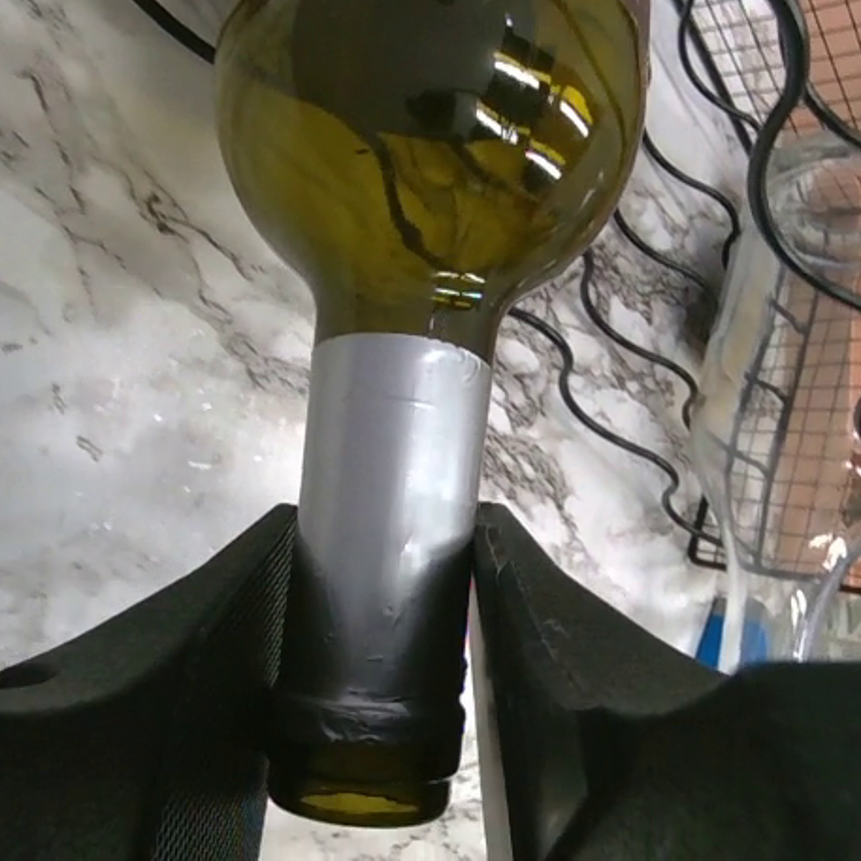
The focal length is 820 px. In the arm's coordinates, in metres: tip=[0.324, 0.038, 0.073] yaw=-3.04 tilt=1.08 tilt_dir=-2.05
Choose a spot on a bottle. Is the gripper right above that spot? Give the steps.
Bottle: at (432, 80)
Going straight down, the gripper lands at: (199, 491)
Error right in the image: about -0.018 m (measured in the arm's xy plane; from this camera angle, the point appears right of the landing spot)
Error up in the image: about 0.067 m
Image right, in the arm's axes = (cos(yaw), sin(yaw)) = (cos(-3.04), sin(-3.04)) = (-0.995, -0.101)
Image up, in the arm's axes = (-sin(yaw), cos(yaw)) = (0.101, -0.995)
Move = error right * image right + error up * image up = -0.018 * (-0.995, -0.101) + 0.067 * (0.101, -0.995) = (0.025, -0.065) m
Goal = tip + move = (0.324, 0.038) + (0.025, -0.065) = (0.349, -0.027) m
Distance to move = sqrt(0.025^2 + (-0.065)^2) = 0.070 m
Lined up (within 0.02 m)? 0.070 >= 0.02, so no
